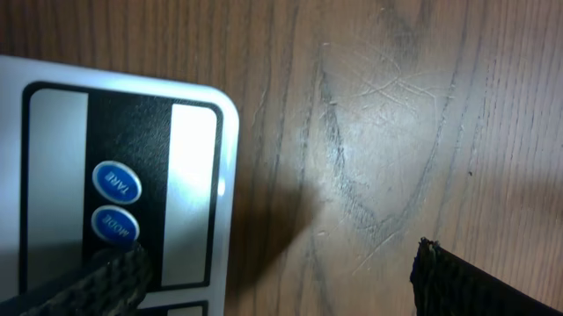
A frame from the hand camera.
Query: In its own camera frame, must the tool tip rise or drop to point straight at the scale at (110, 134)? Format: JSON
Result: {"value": "up"}
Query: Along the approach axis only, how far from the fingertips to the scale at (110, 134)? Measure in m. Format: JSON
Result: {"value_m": 0.011}
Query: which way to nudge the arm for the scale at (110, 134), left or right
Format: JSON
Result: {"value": "left"}
